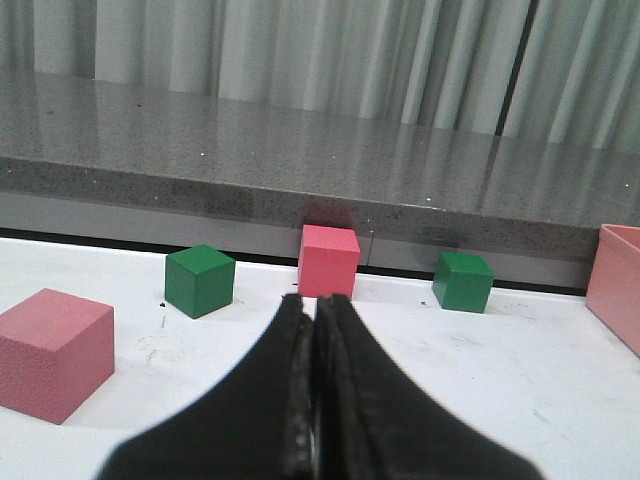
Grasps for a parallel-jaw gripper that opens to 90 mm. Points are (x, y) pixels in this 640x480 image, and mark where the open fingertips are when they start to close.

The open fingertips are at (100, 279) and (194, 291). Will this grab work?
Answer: No

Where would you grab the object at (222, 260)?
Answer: [[150, 281], [239, 297]]

